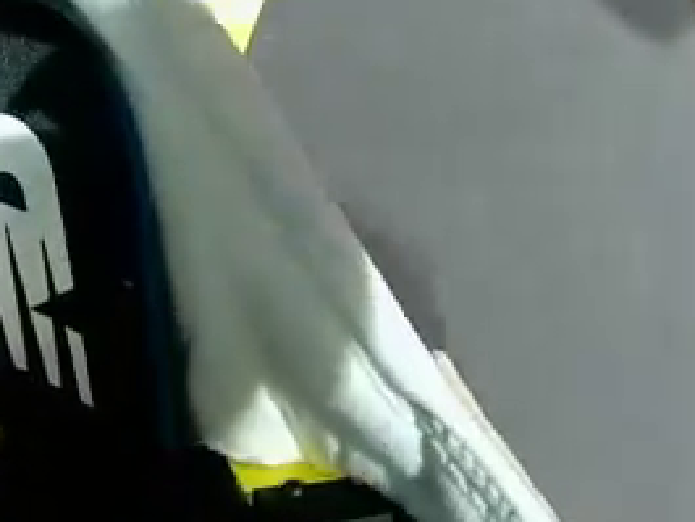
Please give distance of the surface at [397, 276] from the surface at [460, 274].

~22 millimeters

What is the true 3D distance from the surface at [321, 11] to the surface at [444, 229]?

~71 millimeters

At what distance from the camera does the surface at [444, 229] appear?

~165 millimeters

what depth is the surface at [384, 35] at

~157 millimeters

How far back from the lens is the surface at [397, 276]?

~158 millimeters

